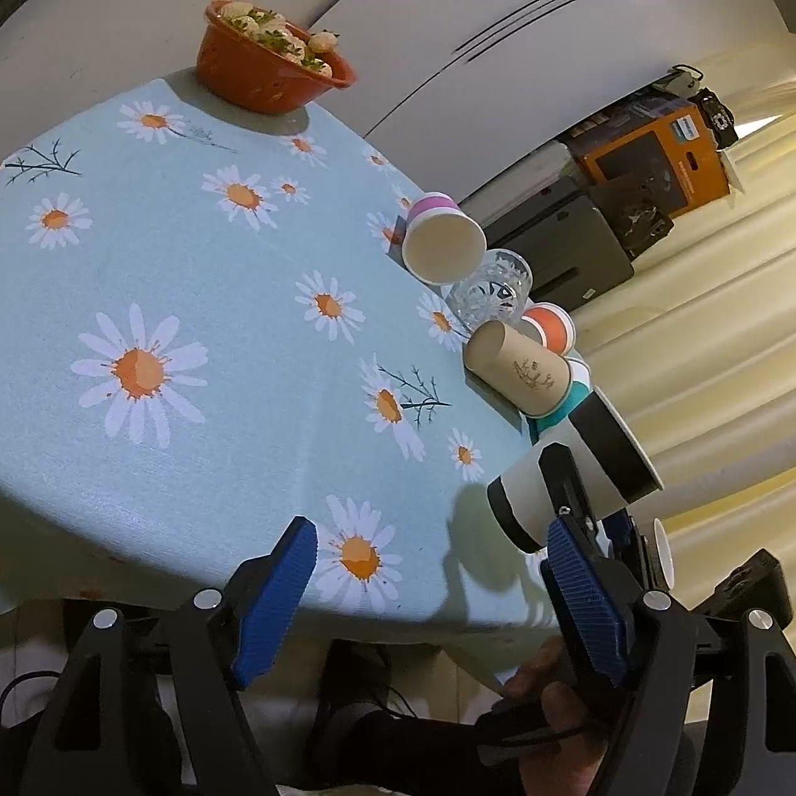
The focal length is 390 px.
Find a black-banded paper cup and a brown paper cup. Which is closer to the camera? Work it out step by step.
Black-banded paper cup: pixel (617, 471), depth ≈ 18.3 cm
Brown paper cup: pixel (526, 372), depth ≈ 32.8 cm
Compare the depths: 18.3 < 32.8
Closer: black-banded paper cup
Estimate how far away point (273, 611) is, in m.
0.081
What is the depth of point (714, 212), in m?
1.074
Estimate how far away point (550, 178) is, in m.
1.220
